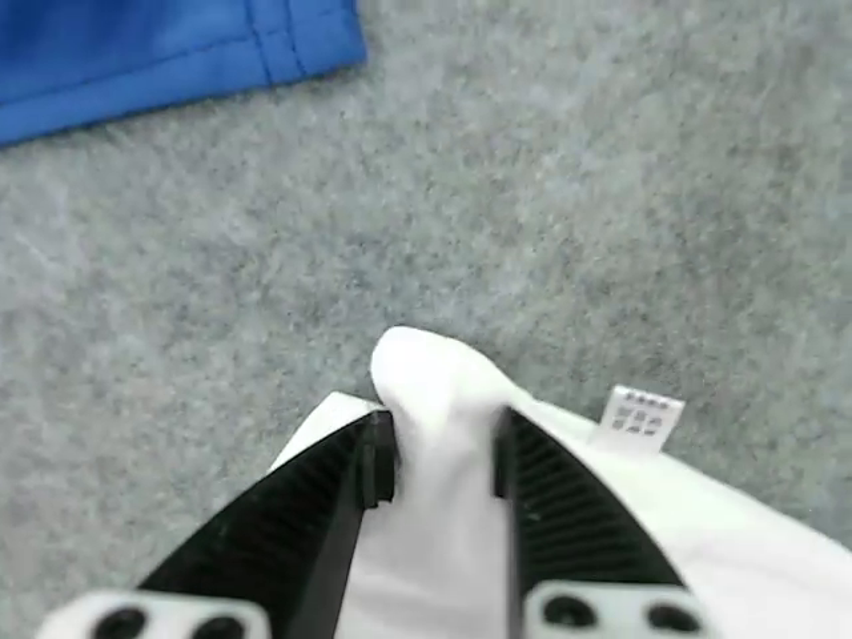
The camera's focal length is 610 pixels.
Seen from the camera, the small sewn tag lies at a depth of 13.4 centimeters.
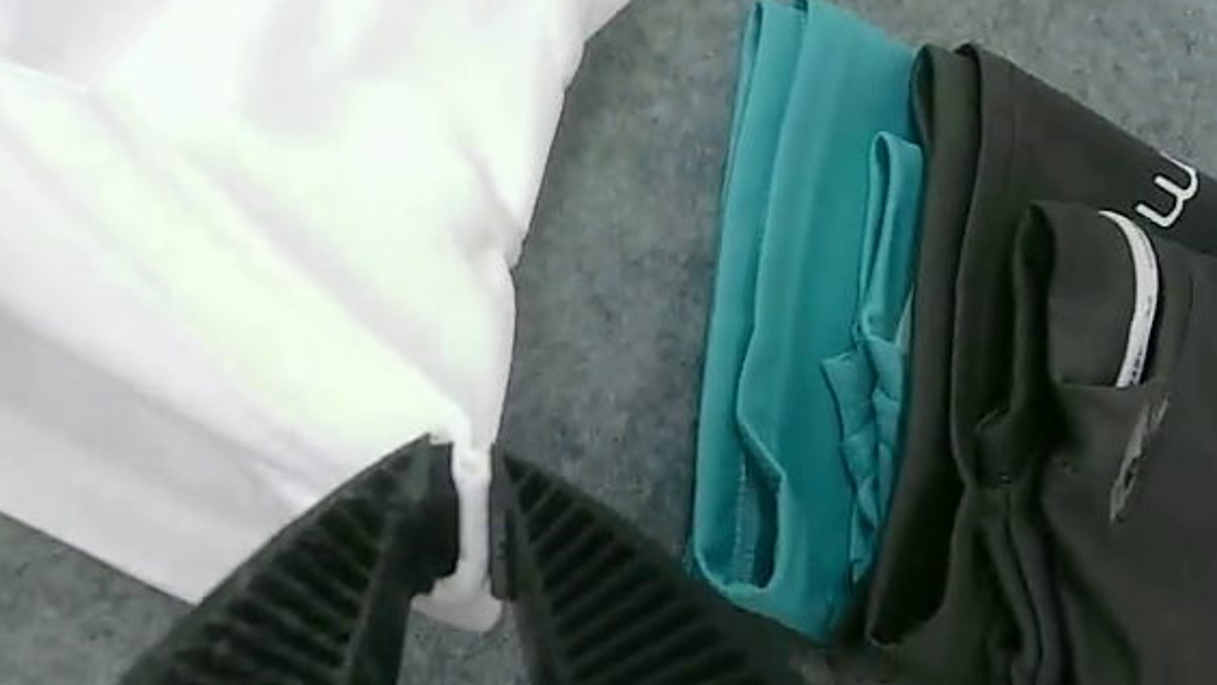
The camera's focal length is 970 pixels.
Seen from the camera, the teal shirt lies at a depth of 22.4 centimeters.
